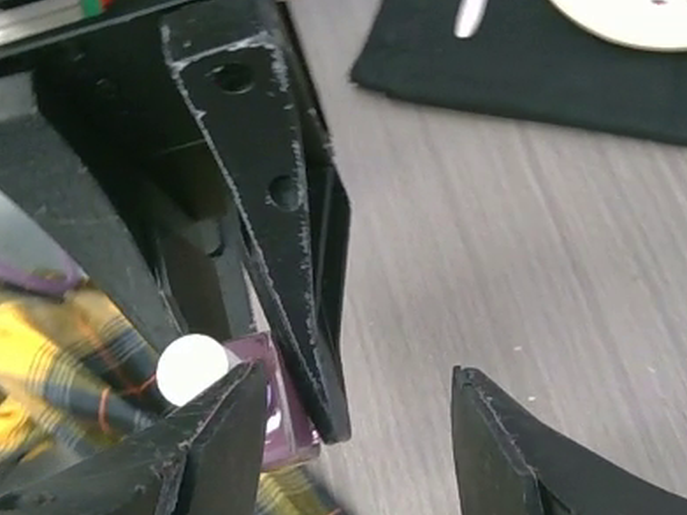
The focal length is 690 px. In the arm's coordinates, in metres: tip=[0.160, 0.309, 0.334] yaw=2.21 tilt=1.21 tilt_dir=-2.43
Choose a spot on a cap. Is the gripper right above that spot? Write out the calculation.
Cap: pixel (195, 369)
Where the gripper would land: (455, 482)
Offset right in the picture ≈ -0.030 m
Offset up in the picture ≈ 0.000 m
Picture right, in the arm's axes = (cos(yaw), sin(yaw)) = (cos(2.21), sin(2.21)) = (-0.597, 0.803)
Picture up, in the arm's axes = (-sin(yaw), cos(yaw)) = (-0.803, -0.597)
Move = offset right × picture right + offset up × picture up = -0.030 × (-0.597, 0.803) + 0.000 × (-0.803, -0.597) = (0.018, -0.024) m
Target = tip + move = (0.160, 0.309) + (0.018, -0.024) = (0.178, 0.285) m
Distance to move = √(0.018² + (-0.024)²) = 0.030 m
Lined up (within 0.02 m)? 0.030 ≥ 0.02, so no
